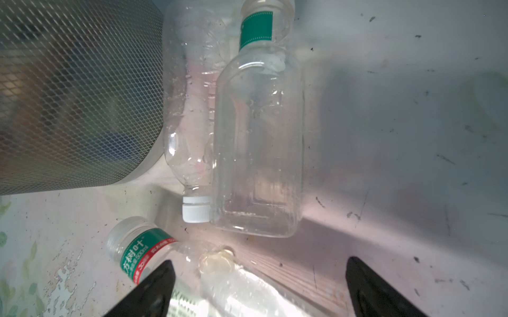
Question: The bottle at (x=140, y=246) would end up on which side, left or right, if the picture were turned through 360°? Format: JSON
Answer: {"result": "left"}

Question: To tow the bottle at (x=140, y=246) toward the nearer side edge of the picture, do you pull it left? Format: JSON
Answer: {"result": "yes"}

